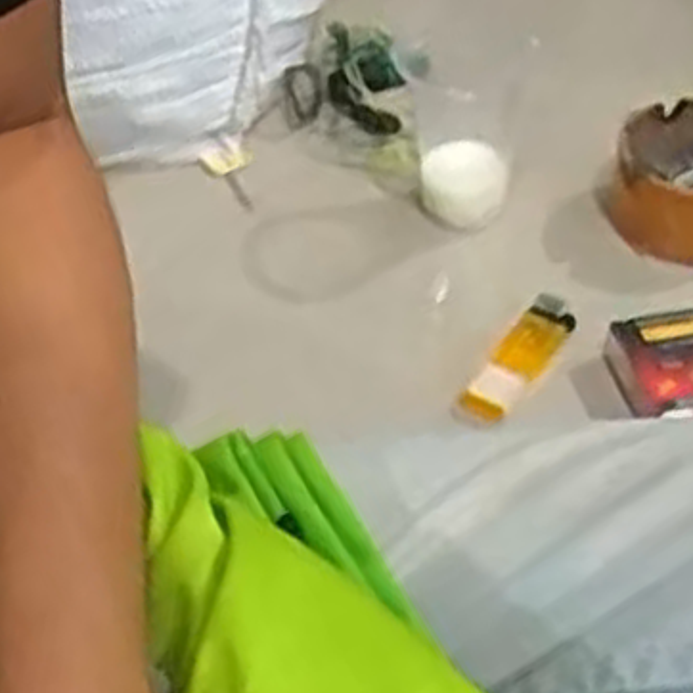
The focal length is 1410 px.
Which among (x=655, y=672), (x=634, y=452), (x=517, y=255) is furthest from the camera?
(x=517, y=255)

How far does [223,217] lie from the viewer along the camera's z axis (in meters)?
0.743

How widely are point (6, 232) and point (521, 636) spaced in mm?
167

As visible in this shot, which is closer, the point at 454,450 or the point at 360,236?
the point at 454,450

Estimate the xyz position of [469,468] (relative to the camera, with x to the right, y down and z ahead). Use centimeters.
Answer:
(3.6, 3.6, 41.2)

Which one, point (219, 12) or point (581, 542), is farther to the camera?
point (219, 12)

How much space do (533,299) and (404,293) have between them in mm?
65

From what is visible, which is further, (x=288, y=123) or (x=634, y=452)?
(x=288, y=123)

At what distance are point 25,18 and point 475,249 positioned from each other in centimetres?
40.6

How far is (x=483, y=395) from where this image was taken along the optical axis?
64.7 cm

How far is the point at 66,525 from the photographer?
0.305 metres

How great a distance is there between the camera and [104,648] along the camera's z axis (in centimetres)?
29.1

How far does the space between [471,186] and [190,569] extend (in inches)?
16.77

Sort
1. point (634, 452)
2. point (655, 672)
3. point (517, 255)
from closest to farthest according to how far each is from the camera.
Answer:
point (655, 672)
point (634, 452)
point (517, 255)

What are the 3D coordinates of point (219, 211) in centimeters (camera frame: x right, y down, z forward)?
(-6.7, -7.1, 74.5)

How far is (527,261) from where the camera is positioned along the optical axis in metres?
0.725

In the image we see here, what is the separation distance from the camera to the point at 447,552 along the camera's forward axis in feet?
1.264

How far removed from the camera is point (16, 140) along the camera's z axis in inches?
14.32

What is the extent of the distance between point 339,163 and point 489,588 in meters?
0.440

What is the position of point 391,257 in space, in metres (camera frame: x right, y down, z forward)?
(0.023, -0.046, 0.739)

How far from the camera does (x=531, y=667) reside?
0.364 meters

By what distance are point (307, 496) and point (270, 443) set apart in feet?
0.078

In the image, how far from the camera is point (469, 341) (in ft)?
2.317
